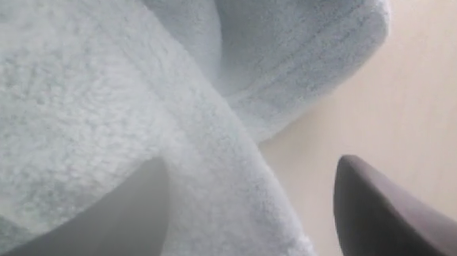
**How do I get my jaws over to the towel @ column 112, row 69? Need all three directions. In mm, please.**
It needs 40 millimetres left, 42 millimetres up and 3 millimetres forward.

